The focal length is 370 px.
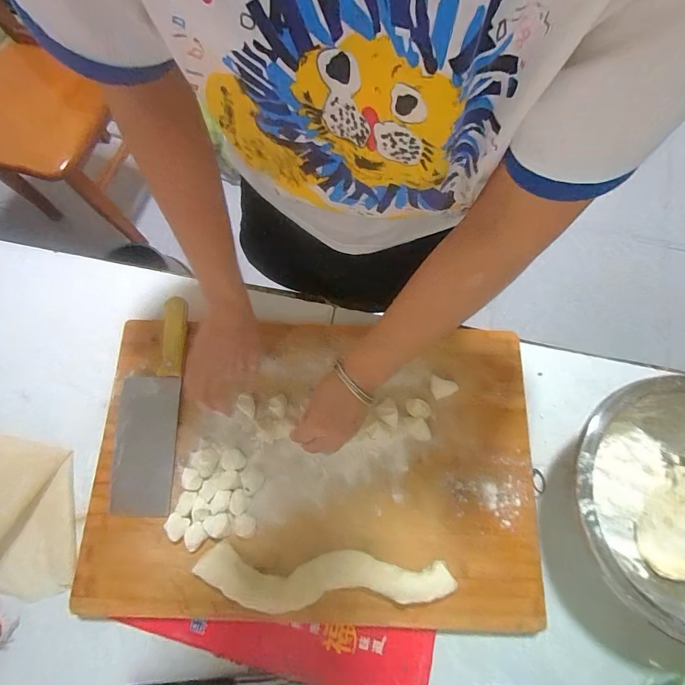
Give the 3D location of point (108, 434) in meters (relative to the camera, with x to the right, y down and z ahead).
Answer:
(-0.315, 0.124, 0.504)

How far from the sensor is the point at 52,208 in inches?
54.01

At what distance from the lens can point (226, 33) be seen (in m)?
0.215

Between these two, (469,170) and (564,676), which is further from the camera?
(564,676)

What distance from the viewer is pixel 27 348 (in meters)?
0.569

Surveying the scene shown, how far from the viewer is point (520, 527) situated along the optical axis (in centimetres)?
46.7

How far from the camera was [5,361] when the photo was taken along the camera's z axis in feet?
1.823

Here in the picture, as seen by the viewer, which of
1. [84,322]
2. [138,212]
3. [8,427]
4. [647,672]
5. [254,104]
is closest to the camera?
[254,104]

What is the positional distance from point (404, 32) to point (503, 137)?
8.6 centimetres

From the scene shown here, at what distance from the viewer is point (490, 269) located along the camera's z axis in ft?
1.067

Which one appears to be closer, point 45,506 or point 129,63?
point 129,63

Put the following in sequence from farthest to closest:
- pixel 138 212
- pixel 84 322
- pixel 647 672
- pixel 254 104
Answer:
pixel 138 212
pixel 84 322
pixel 647 672
pixel 254 104

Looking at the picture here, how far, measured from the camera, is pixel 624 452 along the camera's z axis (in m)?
0.504

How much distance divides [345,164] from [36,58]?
4.539ft

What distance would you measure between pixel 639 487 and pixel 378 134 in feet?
1.776

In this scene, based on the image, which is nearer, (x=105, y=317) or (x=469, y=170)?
(x=469, y=170)

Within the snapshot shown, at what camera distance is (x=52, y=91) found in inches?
43.18

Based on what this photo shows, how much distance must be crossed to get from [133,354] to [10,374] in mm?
193

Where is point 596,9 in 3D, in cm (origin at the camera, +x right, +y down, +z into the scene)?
(11.1, -14.6, 16.4)

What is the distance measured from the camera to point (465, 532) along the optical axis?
1.528 ft

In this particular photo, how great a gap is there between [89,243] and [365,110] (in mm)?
1547

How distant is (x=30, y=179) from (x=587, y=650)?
1920 mm

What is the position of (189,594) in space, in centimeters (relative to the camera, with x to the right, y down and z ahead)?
(-18.6, 30.6, 45.3)
